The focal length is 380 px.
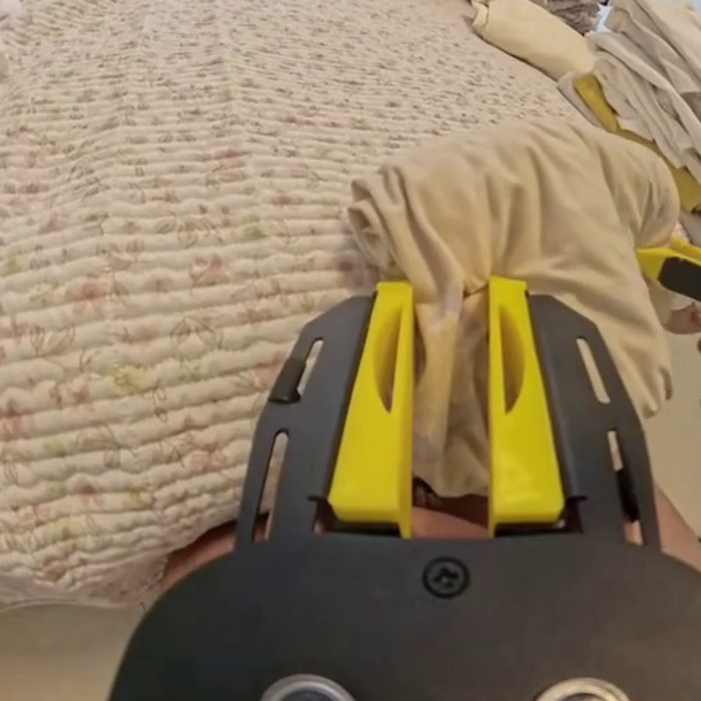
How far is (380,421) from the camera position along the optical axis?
0.266ft

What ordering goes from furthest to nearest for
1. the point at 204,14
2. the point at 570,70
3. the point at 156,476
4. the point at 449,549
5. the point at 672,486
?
the point at 672,486, the point at 570,70, the point at 204,14, the point at 156,476, the point at 449,549

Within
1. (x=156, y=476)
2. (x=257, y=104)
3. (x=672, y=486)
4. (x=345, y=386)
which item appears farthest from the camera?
(x=672, y=486)

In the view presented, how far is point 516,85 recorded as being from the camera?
364mm

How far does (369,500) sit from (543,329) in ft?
0.197

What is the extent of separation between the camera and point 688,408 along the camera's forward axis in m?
1.033

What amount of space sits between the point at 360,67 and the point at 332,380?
1.046 feet

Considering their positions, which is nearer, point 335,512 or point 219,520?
point 335,512

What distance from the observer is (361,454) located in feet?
0.251

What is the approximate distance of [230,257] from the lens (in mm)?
161

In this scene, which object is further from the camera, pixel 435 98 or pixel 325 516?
pixel 435 98

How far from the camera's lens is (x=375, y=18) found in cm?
37.1

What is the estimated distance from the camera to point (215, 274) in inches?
6.16

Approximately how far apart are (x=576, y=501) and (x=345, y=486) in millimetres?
43

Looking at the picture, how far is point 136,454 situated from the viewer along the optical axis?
13.5 centimetres

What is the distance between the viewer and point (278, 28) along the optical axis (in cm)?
28.3

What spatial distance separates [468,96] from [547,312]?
0.329 meters

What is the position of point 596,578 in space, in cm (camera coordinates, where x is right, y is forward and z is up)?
(3.3, 4.4, -3.6)

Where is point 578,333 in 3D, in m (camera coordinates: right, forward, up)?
(0.058, 0.086, 0.003)

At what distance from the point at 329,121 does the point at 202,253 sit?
135 mm

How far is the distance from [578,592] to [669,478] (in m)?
1.305

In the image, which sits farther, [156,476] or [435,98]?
[435,98]

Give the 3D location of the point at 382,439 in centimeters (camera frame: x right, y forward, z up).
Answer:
(0.6, 7.8, -1.8)
